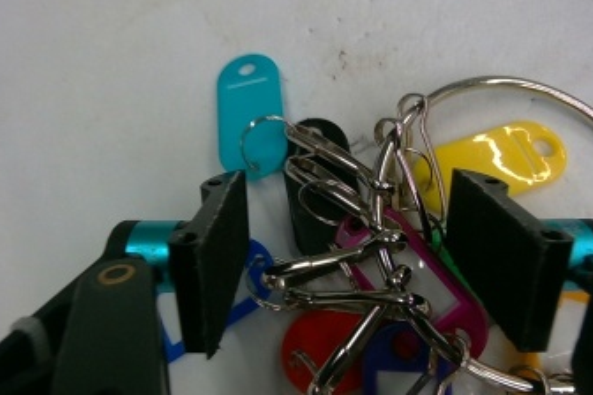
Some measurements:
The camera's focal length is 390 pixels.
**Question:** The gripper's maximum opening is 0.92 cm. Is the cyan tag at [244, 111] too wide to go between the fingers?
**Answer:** Yep.

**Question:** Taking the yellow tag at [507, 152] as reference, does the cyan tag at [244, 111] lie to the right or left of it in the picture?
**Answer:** Left.

